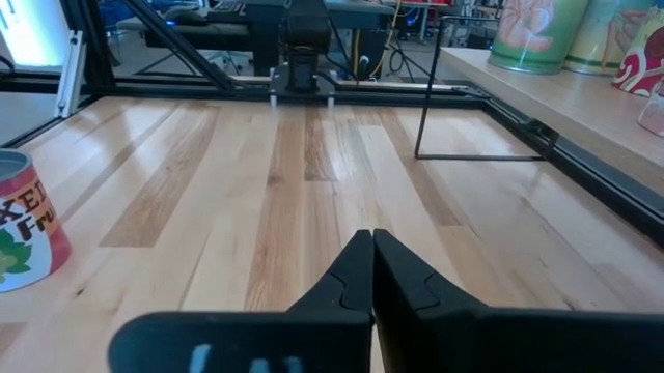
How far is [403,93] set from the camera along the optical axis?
2.243ft

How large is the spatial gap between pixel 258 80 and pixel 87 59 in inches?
12.14

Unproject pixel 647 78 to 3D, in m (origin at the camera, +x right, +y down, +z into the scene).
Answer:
(0.242, -0.085, 0.256)

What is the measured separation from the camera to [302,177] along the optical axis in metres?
0.407

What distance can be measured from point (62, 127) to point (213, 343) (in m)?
0.600

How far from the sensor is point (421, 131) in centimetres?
45.4

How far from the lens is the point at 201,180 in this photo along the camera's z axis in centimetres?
38.7

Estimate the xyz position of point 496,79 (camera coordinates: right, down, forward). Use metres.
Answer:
(0.138, -0.093, 0.283)

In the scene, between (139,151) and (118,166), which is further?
(139,151)

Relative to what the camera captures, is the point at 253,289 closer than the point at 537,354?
No

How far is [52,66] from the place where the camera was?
2.084ft

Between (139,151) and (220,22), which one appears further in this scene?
(220,22)

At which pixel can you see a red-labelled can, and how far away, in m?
(27, 223), 0.231 m

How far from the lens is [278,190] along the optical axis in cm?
38.1

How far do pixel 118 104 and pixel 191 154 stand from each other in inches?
10.08

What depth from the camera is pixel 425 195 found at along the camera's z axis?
392 mm

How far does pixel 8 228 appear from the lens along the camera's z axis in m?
0.223

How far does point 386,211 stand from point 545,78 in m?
0.192
